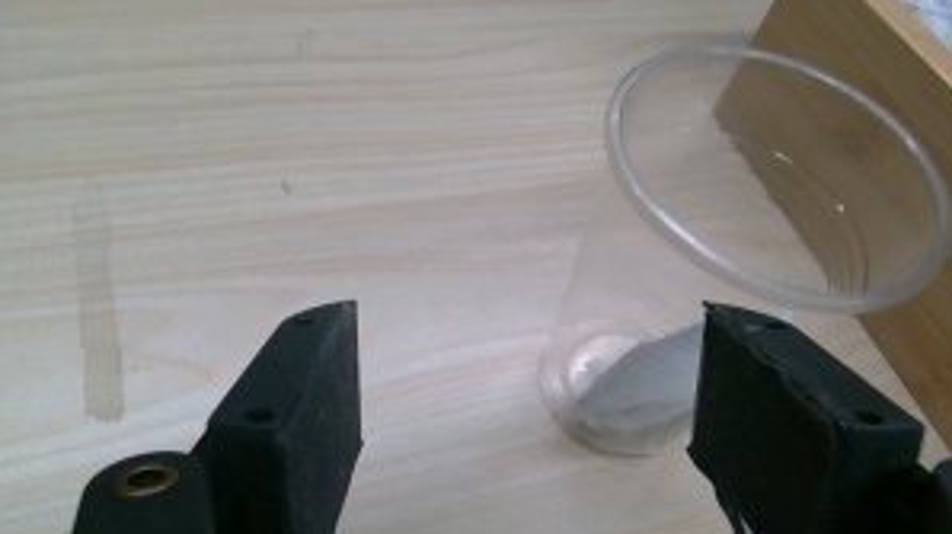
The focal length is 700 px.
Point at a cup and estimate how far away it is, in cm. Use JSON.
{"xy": [774, 203], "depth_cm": 17.2}
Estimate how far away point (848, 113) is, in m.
0.153
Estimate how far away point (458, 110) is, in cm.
27.2
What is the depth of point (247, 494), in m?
0.072
